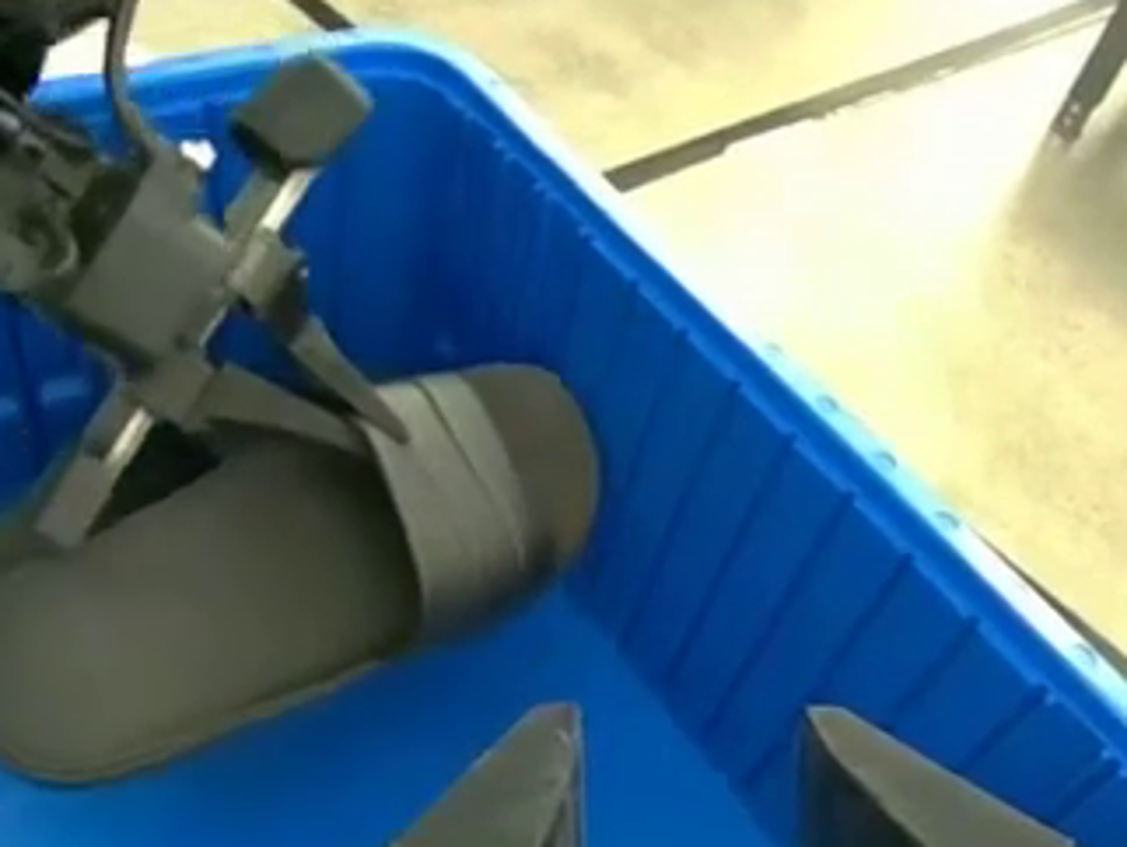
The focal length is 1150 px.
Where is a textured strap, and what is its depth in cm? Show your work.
Pixel: (449, 470)
Edges: (425, 378), (492, 613)
Span in pixels = sqrt((492 - 425)^2 + (613 - 378)^2) = 244 px
Actual span: about 9.6 cm
Depth = focal length * actual span / span in pixels = 1150 * 9.6 / 244 = 45.2 cm
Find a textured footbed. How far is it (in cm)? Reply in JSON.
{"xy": [145, 638], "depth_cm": 40.2}
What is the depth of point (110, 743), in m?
0.383
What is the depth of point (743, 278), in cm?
228.7
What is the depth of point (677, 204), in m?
2.401
